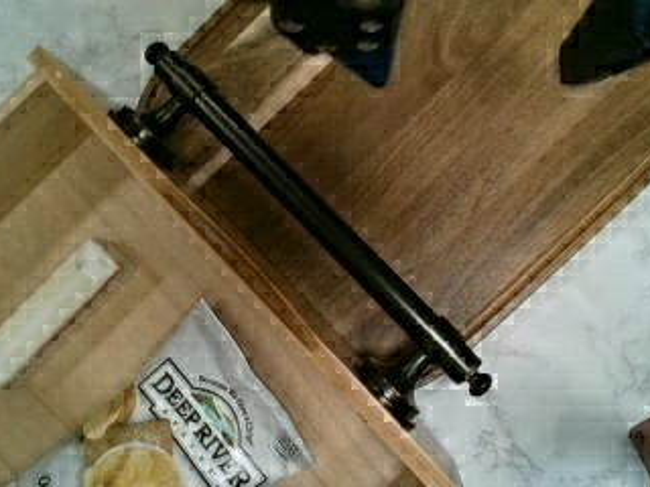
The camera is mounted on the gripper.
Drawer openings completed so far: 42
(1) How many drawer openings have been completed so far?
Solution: So far, 42 drawer openings have been completed.
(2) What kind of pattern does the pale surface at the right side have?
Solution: Grey and white marbling
(3) Distance of the small pale rectangular block at [43, 313] from the lens?
Solution: 42.6 centimeters
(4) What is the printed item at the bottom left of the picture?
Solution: A bag of chips
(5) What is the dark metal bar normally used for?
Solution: It is a handle used for pulling a drawer open and pushing it closed.
